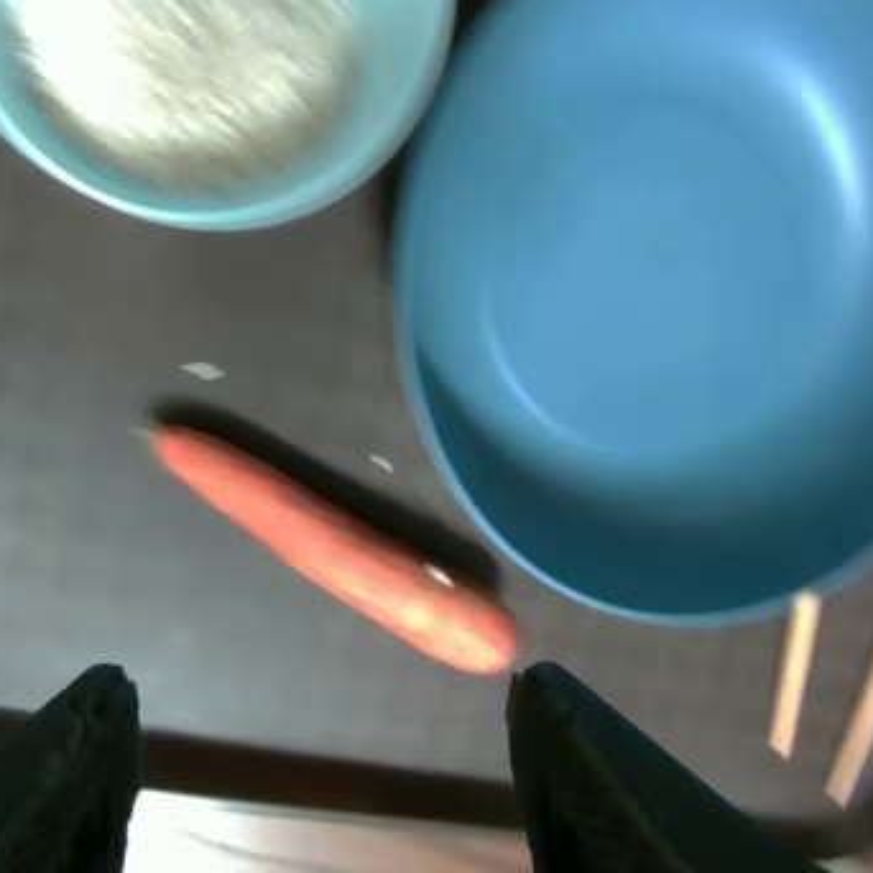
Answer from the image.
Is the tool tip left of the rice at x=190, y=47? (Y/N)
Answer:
N.
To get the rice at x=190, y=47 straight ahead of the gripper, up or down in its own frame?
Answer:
Move the gripper up.
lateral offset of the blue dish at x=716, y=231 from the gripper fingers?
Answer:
It comes to 0.133 m to the right.
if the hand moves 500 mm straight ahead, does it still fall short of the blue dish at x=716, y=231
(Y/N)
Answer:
N.
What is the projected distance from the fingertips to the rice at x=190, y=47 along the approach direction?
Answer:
Around 0.169 m forward.
